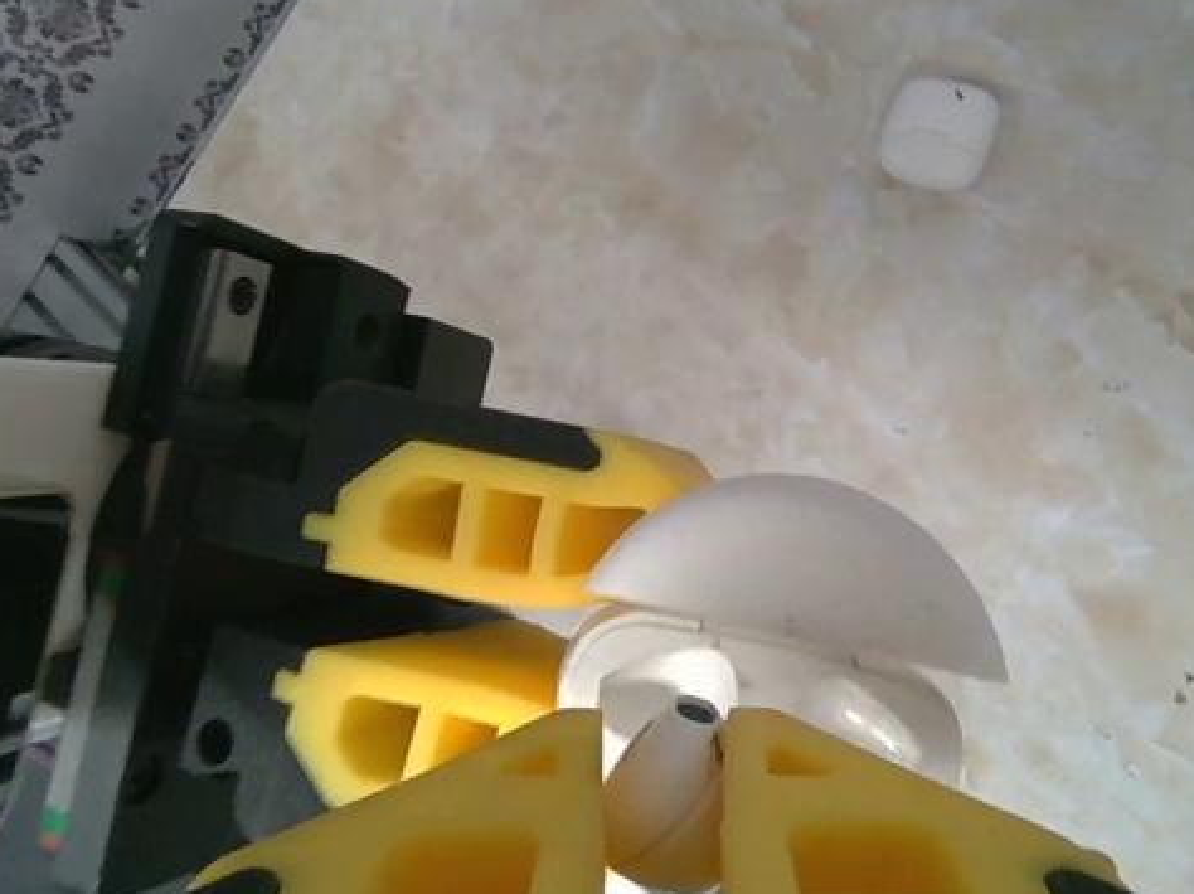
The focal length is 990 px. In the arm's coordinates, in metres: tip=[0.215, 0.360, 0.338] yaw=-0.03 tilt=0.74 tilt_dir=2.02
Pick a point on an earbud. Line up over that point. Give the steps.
Earbud: at (673, 802)
Spot straight below the gripper: (667, 762)
Offset right in the picture ~ 0.004 m
Offset up in the picture ~ -0.001 m
Picture right, in the arm's axes = (cos(yaw), sin(yaw)) = (cos(-0.03), sin(-0.03)) = (1.000, -0.030)
Picture up, in the arm's axes = (-sin(yaw), cos(yaw)) = (0.030, 1.000)
Move = offset right * picture right + offset up * picture up = 0.004 * (1.000, -0.030) + (-0.001) * (0.030, 1.000) = (0.004, -0.001) m
New position = tip + move = (0.215, 0.360) + (0.004, -0.001) = (0.219, 0.359) m
Length of the move = sqrt(0.004**2 + (-0.001)**2) = 0.004 m
Lined up to begin with (within 0.02 m)? 0.004 < 0.02, so yes
